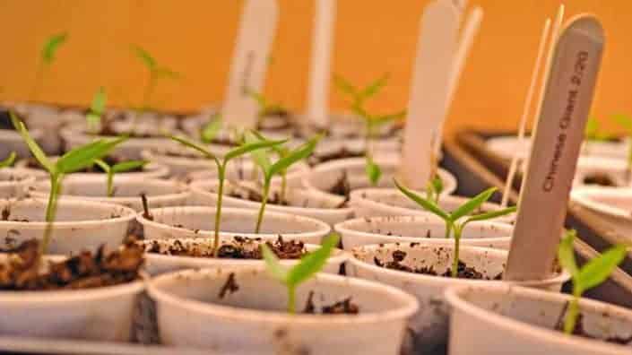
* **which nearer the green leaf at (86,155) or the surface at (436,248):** green leaf at (86,155)
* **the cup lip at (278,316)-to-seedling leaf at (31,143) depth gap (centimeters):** 6
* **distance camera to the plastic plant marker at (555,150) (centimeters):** 43
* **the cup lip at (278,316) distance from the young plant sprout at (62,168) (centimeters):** 9
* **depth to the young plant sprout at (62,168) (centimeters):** 43
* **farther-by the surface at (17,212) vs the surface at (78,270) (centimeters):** 10
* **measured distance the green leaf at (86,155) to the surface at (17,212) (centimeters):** 11
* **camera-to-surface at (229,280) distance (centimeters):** 43
